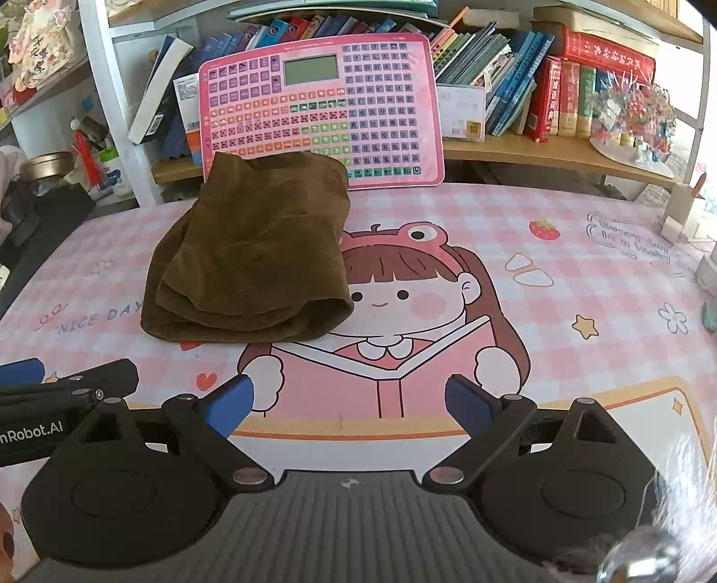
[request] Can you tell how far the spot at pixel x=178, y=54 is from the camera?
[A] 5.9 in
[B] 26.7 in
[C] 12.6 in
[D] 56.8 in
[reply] [C]
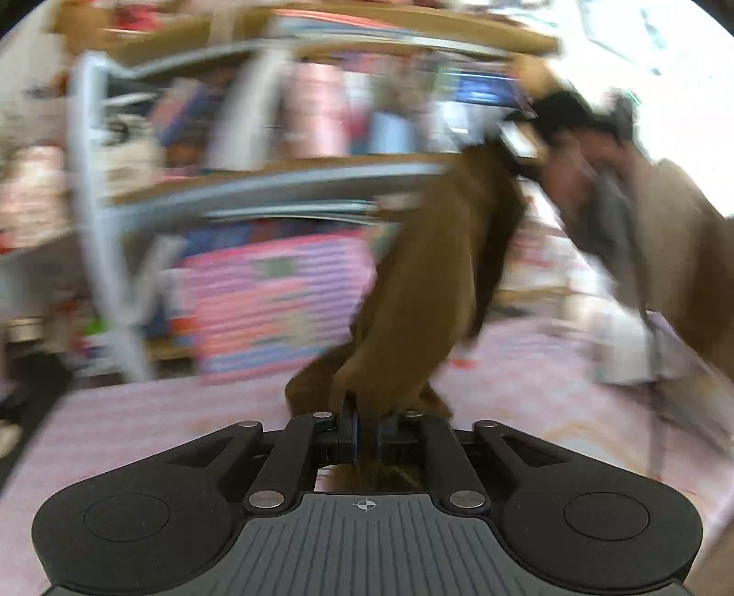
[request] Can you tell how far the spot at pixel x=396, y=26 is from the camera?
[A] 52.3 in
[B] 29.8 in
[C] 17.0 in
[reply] [C]
